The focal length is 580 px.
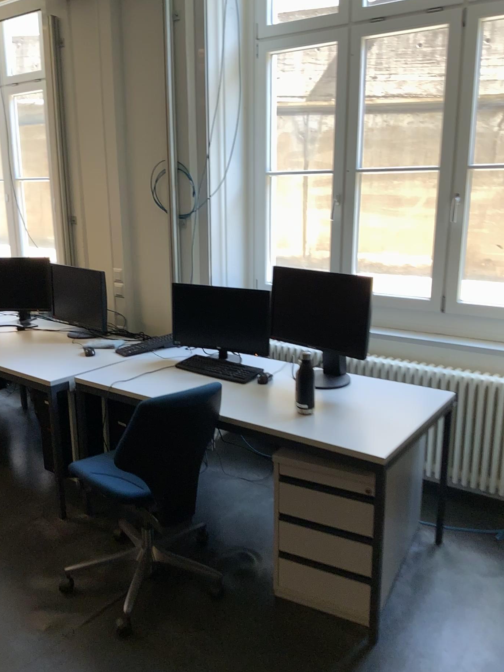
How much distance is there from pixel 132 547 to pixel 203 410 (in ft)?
2.41

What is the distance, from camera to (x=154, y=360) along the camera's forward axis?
120 inches

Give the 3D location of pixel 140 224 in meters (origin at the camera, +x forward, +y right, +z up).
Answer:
(3.65, -0.70, 0.70)

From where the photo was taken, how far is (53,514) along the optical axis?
2965 mm

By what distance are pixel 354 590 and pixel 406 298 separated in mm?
1684

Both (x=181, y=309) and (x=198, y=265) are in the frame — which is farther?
(x=198, y=265)

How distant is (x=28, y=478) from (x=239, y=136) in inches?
94.8

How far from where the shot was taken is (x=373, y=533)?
2.15 m

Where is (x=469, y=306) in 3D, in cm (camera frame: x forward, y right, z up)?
(312, 116, 16)

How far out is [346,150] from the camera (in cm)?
332

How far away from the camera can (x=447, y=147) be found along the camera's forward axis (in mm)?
3002

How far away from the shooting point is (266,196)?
155 inches

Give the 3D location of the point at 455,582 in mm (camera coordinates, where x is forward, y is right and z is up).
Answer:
(2457, 850, -1030)

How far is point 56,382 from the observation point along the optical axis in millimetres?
2846

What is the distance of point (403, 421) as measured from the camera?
7.54 ft

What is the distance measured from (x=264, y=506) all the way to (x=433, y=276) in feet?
5.03

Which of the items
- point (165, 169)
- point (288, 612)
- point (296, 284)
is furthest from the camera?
point (165, 169)

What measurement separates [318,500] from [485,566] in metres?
0.93

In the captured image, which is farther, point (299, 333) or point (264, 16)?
point (264, 16)

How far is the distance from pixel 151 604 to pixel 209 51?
114 inches

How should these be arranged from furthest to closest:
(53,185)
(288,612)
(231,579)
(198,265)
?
(53,185), (198,265), (231,579), (288,612)

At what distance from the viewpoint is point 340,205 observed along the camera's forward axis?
341 cm
